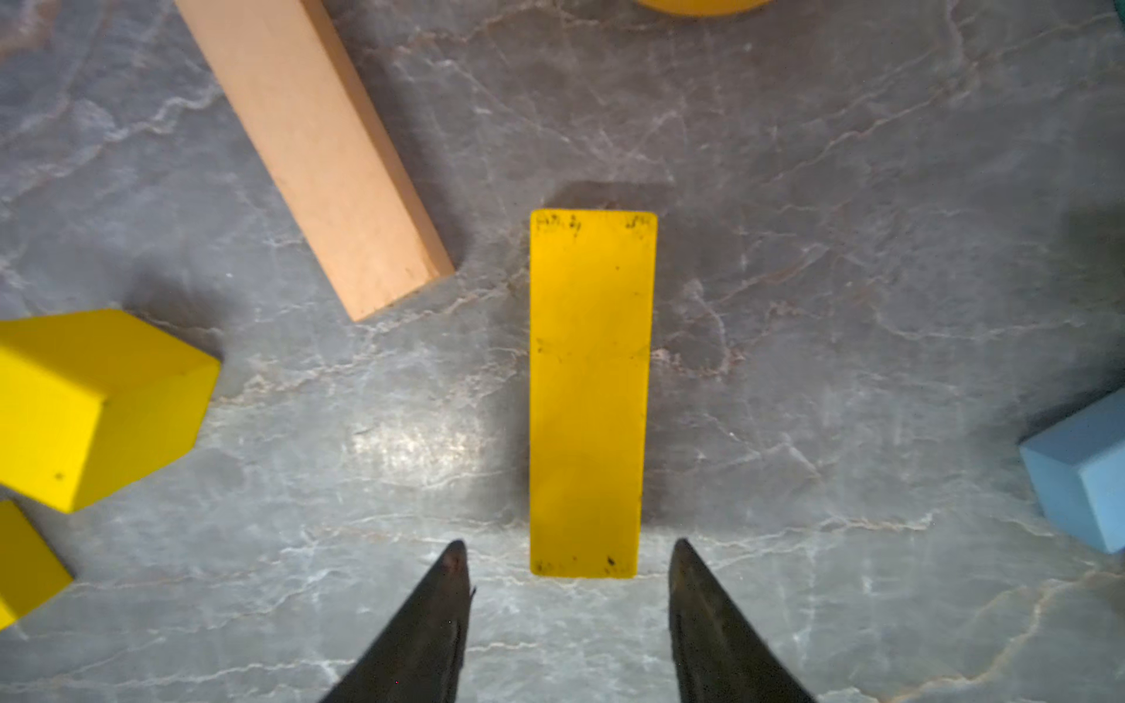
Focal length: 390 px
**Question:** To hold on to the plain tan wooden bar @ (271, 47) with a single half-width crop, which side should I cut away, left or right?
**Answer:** right

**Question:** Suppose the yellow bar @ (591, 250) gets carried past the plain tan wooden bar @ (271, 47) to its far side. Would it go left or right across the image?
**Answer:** left

